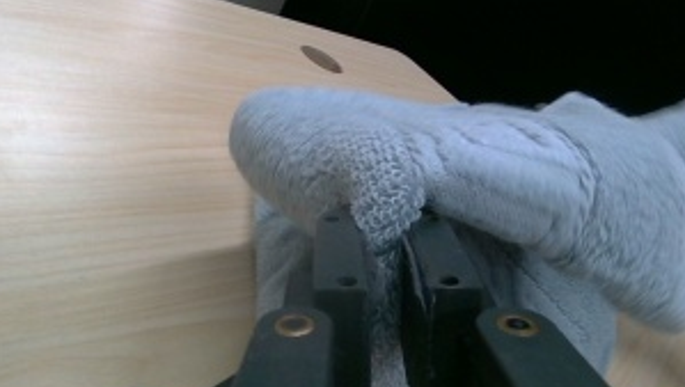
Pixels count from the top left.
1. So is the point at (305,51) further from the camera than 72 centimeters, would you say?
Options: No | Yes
No
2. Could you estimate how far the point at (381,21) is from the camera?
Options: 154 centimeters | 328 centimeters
154 centimeters
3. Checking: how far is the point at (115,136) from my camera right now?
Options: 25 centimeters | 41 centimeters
25 centimeters
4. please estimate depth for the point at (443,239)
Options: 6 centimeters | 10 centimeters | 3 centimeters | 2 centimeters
10 centimeters
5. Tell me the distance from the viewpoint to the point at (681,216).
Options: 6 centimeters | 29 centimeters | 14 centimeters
14 centimeters
